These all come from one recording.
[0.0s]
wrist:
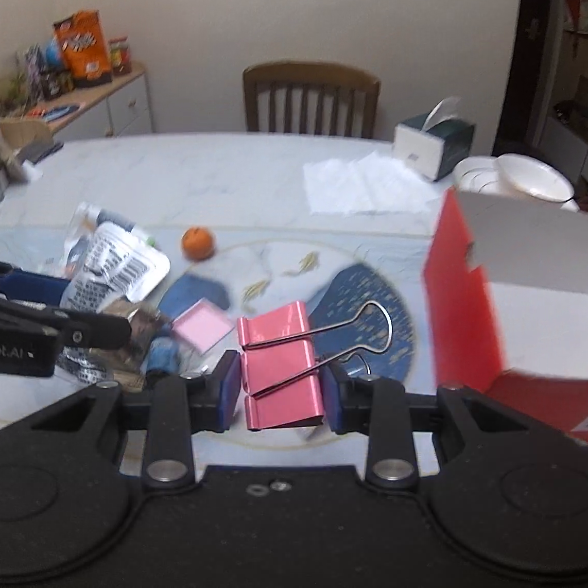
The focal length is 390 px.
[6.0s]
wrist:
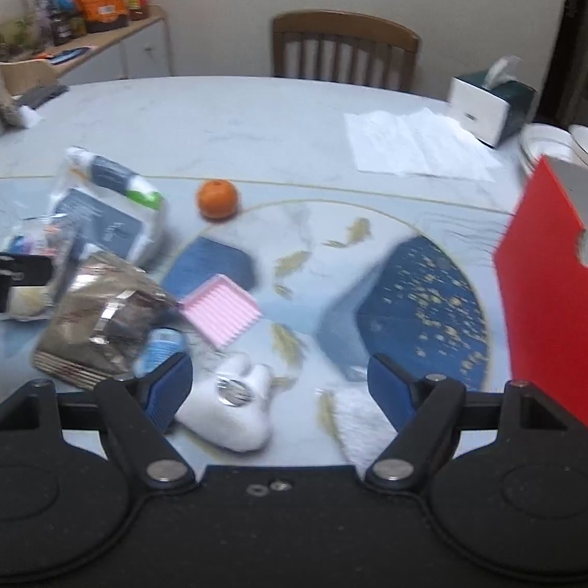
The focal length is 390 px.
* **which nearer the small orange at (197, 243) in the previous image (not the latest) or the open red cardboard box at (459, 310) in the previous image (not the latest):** open red cardboard box
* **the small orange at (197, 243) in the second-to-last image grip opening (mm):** 38
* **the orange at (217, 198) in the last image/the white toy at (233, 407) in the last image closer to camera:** white toy
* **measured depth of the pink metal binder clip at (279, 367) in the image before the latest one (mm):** 139
